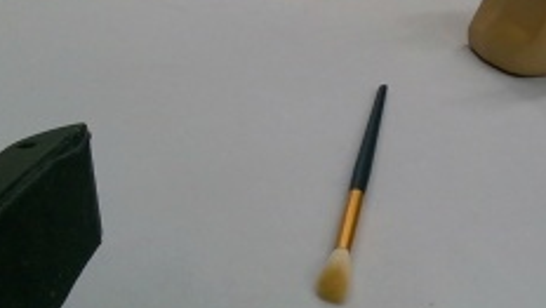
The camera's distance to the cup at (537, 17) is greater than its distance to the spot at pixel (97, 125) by 6.7 cm.
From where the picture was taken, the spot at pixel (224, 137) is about 25.5 cm away.
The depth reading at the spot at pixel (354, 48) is 35.3 cm.
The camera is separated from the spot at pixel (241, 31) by 35.3 cm.
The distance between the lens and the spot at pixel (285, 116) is 27.5 cm.
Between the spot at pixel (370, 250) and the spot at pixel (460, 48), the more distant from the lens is the spot at pixel (460, 48).
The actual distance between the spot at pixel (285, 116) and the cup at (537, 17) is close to 18.2 cm.
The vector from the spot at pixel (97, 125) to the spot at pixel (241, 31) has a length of 13.9 cm.
